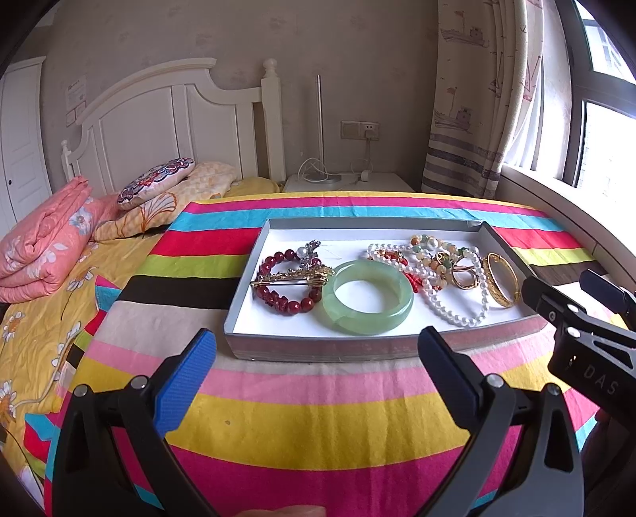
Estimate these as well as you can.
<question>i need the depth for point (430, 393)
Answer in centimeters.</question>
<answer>The depth of point (430, 393) is 13.8 centimeters.</answer>
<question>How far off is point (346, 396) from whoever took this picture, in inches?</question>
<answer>In this image, the depth of point (346, 396) is roughly 5.7 inches.</answer>
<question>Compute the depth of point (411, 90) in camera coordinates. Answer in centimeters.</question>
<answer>The estimated depth of point (411, 90) from the camera is 86.0 centimeters.</answer>
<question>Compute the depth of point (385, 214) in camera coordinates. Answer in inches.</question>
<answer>From the viewpoint of this photo, point (385, 214) is 14.3 inches away.</answer>
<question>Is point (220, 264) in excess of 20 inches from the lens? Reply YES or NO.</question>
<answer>NO</answer>
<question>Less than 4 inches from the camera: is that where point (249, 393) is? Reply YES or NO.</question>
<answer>NO</answer>
